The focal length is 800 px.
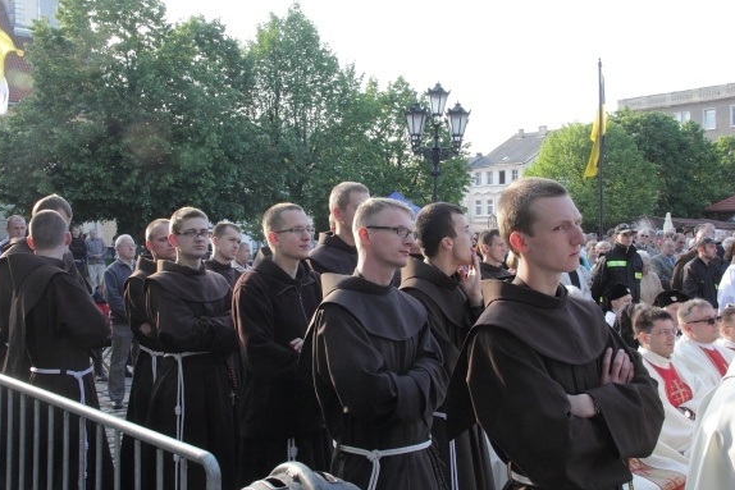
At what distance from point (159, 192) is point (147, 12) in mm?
7454

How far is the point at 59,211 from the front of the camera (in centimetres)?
660

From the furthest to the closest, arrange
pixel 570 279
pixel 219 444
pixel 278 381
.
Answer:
pixel 570 279 → pixel 219 444 → pixel 278 381

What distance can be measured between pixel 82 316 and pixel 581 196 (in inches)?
2113

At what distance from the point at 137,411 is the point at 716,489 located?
14.3 ft

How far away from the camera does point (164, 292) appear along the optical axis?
5996 mm

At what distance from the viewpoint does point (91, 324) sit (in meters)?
5.87

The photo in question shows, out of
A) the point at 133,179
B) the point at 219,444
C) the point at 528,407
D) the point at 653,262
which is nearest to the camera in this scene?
the point at 528,407

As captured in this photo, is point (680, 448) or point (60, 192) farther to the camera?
point (60, 192)

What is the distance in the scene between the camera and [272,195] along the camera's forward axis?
3689cm

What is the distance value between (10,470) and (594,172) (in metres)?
24.2

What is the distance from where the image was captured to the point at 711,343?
711 centimetres

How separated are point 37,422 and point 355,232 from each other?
187 cm

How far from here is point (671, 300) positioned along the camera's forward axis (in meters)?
8.72

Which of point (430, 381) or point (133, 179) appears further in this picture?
point (133, 179)

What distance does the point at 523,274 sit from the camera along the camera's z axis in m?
3.07

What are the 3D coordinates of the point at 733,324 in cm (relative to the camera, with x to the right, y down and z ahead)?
(334, 73, 731)

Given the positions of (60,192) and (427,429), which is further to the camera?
(60,192)

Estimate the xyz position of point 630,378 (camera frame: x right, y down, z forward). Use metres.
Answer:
(0.98, 0.49, 2.97)

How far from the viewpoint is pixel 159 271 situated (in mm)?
6254

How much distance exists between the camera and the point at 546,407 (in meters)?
2.75

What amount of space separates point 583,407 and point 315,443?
9.08 feet

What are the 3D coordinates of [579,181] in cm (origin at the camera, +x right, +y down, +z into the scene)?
(1542, -466, 5830)
